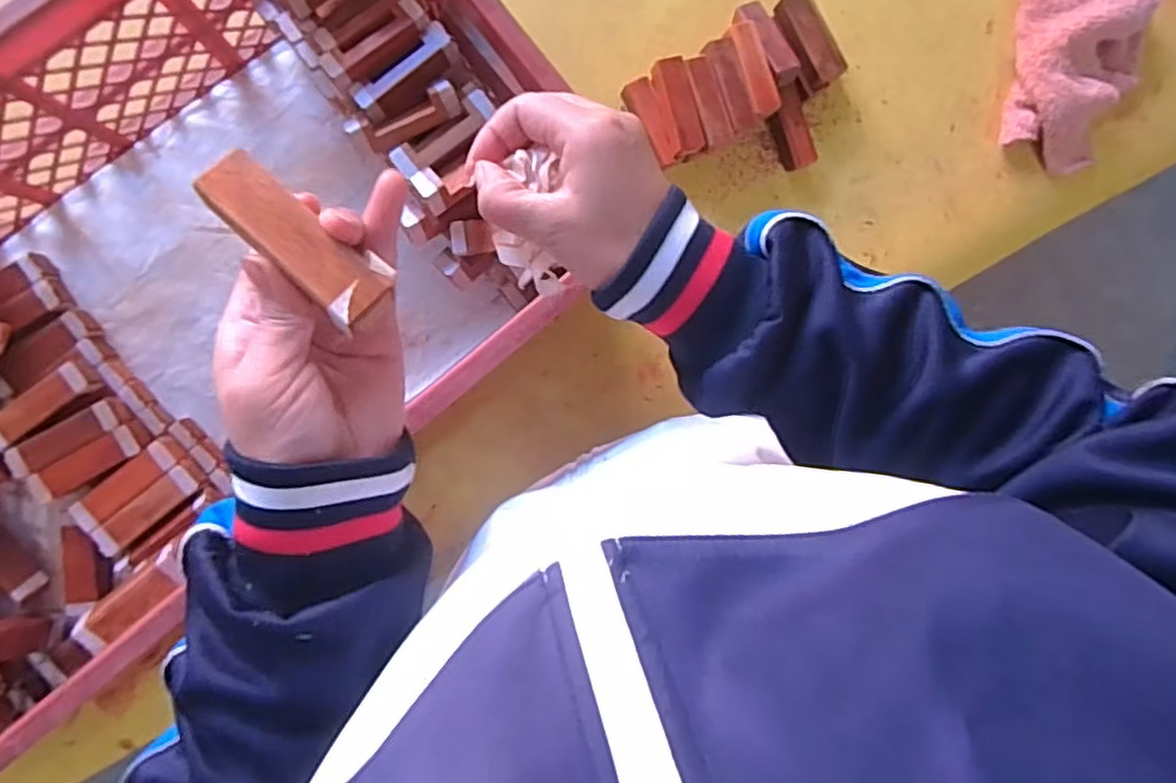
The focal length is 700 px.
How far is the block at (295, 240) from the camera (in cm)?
25.4
